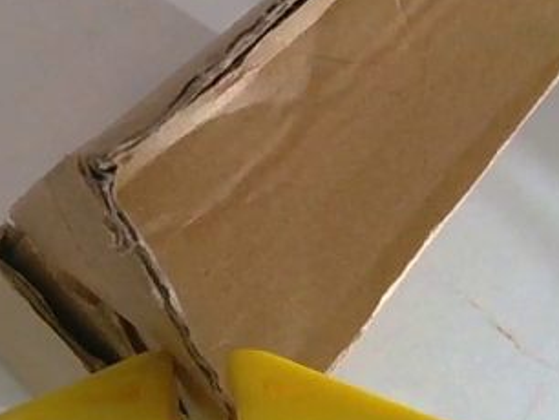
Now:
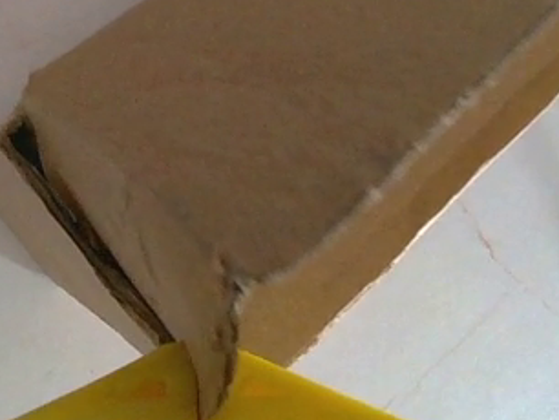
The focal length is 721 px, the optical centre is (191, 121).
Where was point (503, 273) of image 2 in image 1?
[534, 361]
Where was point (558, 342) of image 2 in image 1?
out of view
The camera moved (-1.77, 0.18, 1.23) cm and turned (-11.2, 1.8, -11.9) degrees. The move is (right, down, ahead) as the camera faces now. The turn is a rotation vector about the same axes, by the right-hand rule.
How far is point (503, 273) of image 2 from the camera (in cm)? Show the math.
Same point in image 1: (534, 361)
Lens distortion: small
Without the rotation = (534, 361) rotated by (11.2, -1.8, 11.9) degrees = (451, 269)
Disparity in x = 451 - 503 = -52 px
Pixels from centre = 451 - 191 = 260 px
Depth = (focal length × move right - pixels from centre × move ahead) / disparity = (721 × (-1.77) - 260 × 1.23) / (-52) = (-1276.17 - 319.8) / (-52) = -1595.97 / (-52) = 30.7 cm
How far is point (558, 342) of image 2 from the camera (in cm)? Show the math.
Same point in image 1: out of view, so can't triangulate
Estimated depth ≈ 31.6 cm
